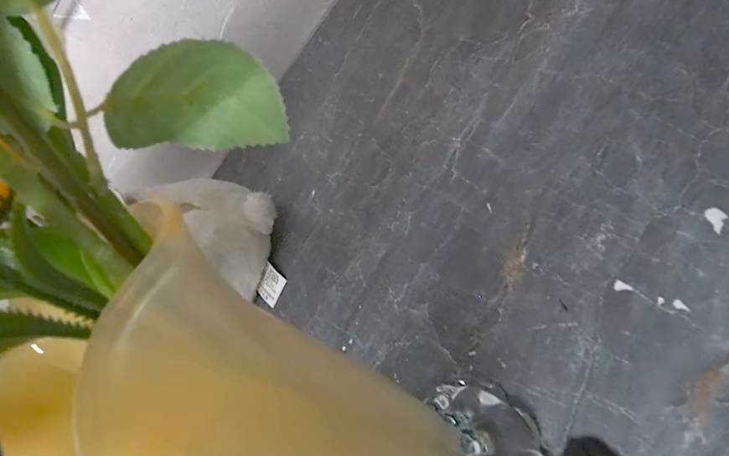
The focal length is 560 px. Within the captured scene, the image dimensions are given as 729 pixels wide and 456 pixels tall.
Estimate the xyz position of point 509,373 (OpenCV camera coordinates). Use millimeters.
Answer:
(72, 67, 318)

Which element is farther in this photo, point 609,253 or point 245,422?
point 609,253

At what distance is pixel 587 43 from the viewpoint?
334 millimetres

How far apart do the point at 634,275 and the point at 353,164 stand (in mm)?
225

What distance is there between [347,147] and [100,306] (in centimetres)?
34.1

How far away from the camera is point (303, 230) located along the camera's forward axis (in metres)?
0.477

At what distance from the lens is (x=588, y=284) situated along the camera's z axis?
0.982 ft

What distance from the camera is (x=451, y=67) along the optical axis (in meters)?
0.405

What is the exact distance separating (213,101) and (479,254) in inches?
9.35

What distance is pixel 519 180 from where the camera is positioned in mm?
343

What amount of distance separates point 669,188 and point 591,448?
0.711ft

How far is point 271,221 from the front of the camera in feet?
1.514

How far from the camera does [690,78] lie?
29.0 centimetres

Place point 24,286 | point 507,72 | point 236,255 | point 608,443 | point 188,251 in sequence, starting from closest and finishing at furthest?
point 24,286, point 188,251, point 608,443, point 507,72, point 236,255

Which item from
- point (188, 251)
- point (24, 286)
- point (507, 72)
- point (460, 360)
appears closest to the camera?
point (24, 286)

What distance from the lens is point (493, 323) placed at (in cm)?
33.2

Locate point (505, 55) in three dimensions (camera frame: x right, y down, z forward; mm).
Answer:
(91, -108, 373)

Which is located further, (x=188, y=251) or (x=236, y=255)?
(x=236, y=255)

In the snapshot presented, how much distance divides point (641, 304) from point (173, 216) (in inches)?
8.76

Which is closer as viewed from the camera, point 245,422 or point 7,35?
point 7,35

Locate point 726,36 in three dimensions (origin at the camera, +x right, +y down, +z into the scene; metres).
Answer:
(0.170, -0.088, 0.283)

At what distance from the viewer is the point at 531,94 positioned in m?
0.351

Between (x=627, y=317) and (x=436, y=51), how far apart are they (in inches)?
8.74
